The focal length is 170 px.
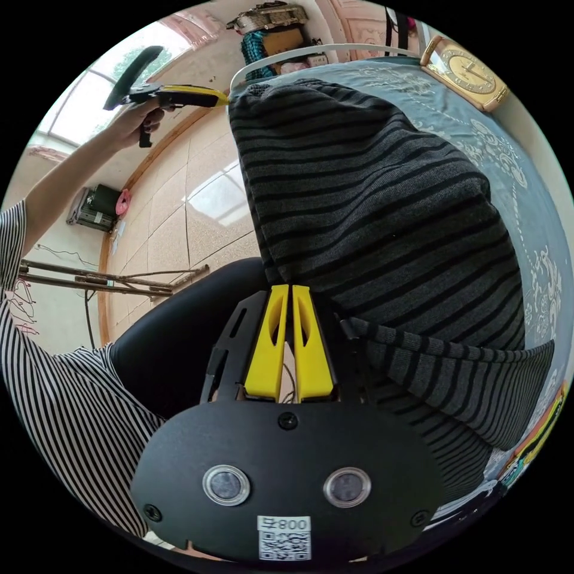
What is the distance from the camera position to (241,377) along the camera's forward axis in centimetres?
6.2

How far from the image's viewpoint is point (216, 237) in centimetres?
75.4

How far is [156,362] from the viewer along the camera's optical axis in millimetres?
153

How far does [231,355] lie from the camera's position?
6.9 centimetres

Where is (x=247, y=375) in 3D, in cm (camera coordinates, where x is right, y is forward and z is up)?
(-1.7, 6.3, -3.4)

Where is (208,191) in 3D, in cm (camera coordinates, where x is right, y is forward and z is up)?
(-47.6, 82.6, 59.6)

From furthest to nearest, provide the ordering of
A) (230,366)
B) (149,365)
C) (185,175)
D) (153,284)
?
1. (185,175)
2. (153,284)
3. (149,365)
4. (230,366)

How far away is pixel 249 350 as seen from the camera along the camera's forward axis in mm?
72

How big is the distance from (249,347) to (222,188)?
996mm

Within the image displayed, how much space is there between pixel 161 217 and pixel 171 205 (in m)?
0.133

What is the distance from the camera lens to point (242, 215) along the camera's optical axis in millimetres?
718

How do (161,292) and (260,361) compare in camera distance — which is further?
(161,292)

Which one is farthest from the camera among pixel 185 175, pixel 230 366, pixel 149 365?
pixel 185 175

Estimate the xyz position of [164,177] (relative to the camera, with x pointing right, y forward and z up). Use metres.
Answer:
(-1.181, 1.110, 1.094)

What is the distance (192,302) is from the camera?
0.561ft

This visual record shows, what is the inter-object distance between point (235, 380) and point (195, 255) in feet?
2.948

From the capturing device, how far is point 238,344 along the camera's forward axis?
0.074m

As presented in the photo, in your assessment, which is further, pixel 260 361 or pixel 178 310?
pixel 178 310

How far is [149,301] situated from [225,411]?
1304 millimetres

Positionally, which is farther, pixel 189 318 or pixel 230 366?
pixel 189 318

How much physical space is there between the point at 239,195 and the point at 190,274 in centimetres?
47.5

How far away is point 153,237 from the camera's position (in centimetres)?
98.9
